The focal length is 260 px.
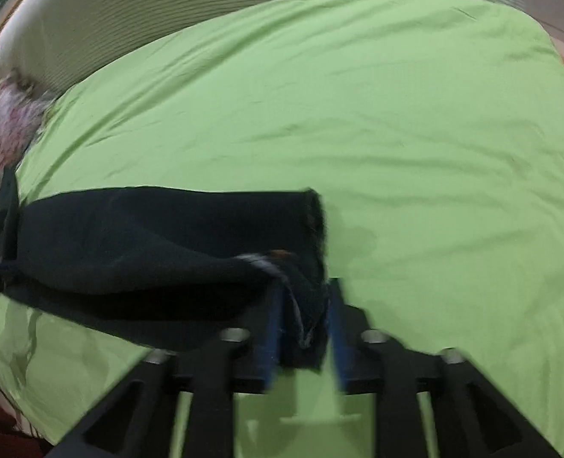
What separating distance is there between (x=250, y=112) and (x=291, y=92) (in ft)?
0.168

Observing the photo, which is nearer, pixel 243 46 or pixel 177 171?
pixel 177 171

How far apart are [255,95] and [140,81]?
0.735 ft

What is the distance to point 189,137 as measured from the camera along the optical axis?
0.263 meters

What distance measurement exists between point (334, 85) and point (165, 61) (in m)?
0.285

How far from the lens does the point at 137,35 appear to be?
0.355 meters

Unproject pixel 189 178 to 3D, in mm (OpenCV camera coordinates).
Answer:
(-89, -47, 238)

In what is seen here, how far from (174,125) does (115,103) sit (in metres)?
0.163

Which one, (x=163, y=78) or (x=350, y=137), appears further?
(x=163, y=78)

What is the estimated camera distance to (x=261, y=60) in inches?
11.70

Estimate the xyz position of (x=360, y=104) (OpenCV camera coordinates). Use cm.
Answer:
(8.0, -12.9, 24.1)

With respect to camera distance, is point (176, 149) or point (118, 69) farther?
point (118, 69)

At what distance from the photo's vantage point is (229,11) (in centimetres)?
35.2

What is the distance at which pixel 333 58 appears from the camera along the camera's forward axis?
0.900ft

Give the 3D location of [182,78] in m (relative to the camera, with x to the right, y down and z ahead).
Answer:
(-0.146, -0.211, 0.310)

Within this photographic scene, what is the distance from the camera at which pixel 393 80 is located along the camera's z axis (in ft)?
0.806

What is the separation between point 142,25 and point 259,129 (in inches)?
15.73

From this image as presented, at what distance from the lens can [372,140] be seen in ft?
0.736

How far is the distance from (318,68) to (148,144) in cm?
22.6

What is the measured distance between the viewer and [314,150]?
0.755 feet

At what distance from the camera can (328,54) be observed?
279 millimetres
